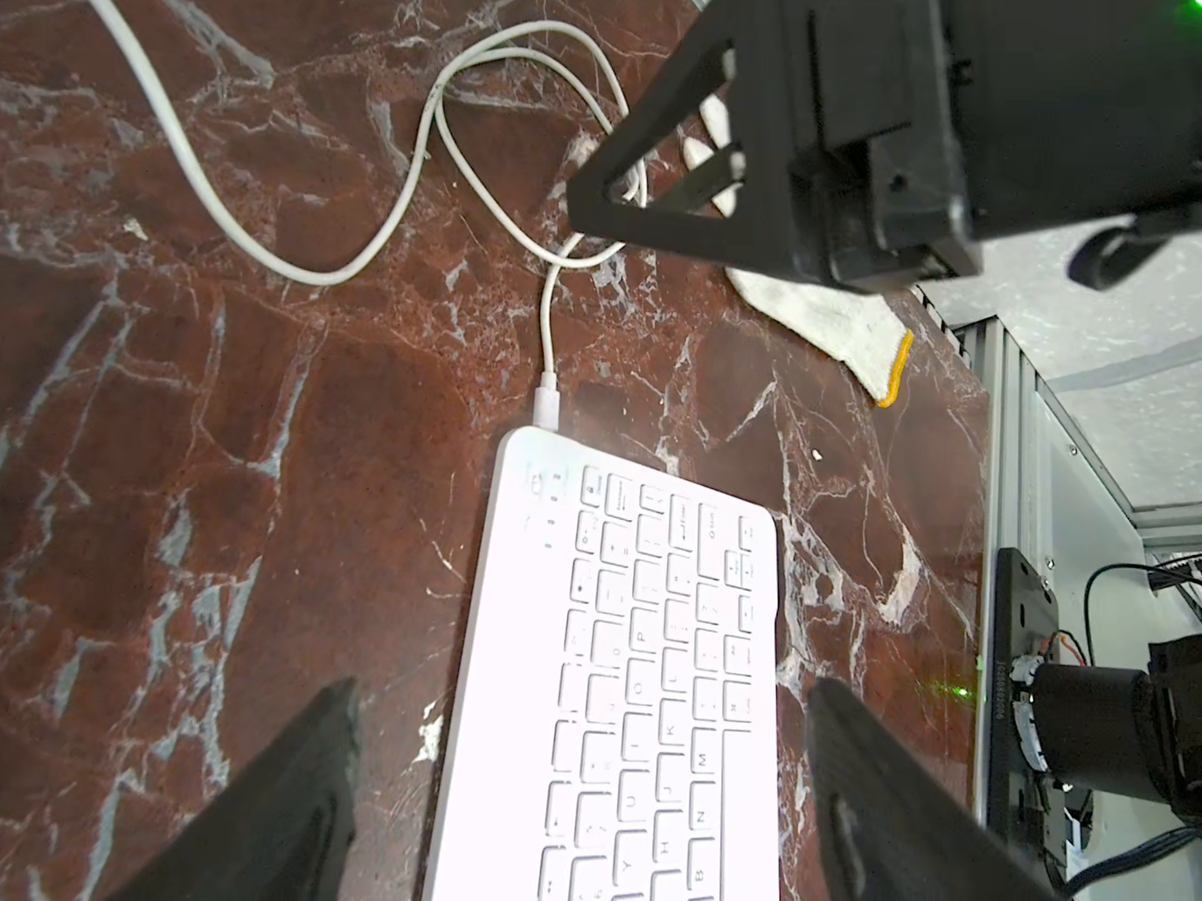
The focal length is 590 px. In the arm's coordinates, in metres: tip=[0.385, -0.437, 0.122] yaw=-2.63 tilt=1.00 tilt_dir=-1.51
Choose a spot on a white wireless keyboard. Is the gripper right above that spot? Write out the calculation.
White wireless keyboard: pixel (612, 745)
Going straight down, the gripper lands at: (385, 676)
Gap right in the image ≈ 0.083 m
Gap up in the image ≈ -0.024 m
Image right, in the arm's axes = (cos(yaw), sin(yaw)) = (cos(-2.63), sin(-2.63)) = (-0.872, -0.490)
Image up, in the arm's axes = (-sin(yaw), cos(yaw)) = (0.490, -0.872)
Move = gap right × image right + gap up × image up = 0.083 × (-0.872, -0.490) + (-0.024) × (0.490, -0.872) = (-0.084, -0.020) m
New position = tip + move = (0.385, -0.437) + (-0.084, -0.020) = (0.301, -0.457) m
Length of the move = √((-0.084)² + (-0.020)²) = 0.086 m
Lined up (within 0.02 m)? 0.086 ≥ 0.02, so no
